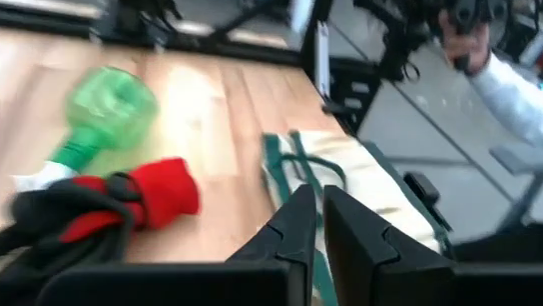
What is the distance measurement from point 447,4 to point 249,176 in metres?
0.563

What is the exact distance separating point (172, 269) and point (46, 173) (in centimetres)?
34.7

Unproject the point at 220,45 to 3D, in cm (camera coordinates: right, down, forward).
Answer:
(-10.8, -22.7, 68.7)

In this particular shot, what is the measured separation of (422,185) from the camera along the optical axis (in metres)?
0.386

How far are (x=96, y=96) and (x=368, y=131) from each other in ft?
7.422

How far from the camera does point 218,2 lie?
12.912 feet

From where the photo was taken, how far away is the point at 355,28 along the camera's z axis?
4363 mm

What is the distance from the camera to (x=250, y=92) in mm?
593

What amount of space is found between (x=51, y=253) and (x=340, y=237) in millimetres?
240

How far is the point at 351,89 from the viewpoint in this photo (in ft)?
2.606

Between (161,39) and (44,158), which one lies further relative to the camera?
(161,39)

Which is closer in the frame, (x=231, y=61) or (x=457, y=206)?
(x=231, y=61)

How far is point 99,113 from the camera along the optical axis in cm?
34.7

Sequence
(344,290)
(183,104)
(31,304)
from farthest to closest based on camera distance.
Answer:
1. (183,104)
2. (31,304)
3. (344,290)

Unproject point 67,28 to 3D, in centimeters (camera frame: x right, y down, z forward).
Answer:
(-36.5, -22.3, 59.2)

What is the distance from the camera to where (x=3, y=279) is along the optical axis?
0.719ft

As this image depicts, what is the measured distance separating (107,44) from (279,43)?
38.3 cm

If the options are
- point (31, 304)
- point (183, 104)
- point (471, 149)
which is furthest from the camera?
point (471, 149)

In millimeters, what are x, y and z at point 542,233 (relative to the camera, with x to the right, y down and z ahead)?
(654, 195, 737)

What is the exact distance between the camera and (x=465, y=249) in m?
0.773

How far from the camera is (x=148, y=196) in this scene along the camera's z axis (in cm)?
29.1

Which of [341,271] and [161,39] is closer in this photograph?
[341,271]

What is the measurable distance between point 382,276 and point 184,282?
0.116ft
